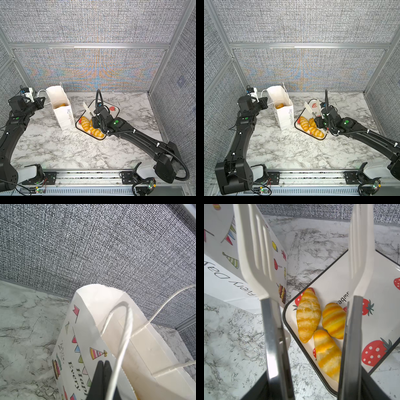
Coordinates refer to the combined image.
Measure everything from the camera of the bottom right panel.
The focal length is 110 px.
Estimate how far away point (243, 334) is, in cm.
34.9
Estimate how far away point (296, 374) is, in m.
0.282
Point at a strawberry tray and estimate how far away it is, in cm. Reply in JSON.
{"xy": [385, 312], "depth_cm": 29.3}
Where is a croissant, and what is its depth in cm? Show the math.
Position in the image: (308, 314)
Endpoints: (308, 287), (308, 340)
Span in the image = 340 - 287 = 53 px
Physical span ≈ 14.0 cm
Depth = focal length × physical span / span in the image = 110 × 14.0 / 53 = 29.1 cm
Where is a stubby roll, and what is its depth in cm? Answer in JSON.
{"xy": [334, 320], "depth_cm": 26.1}
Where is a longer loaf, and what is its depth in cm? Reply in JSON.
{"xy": [327, 351], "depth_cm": 25.2}
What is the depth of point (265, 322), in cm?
6.3
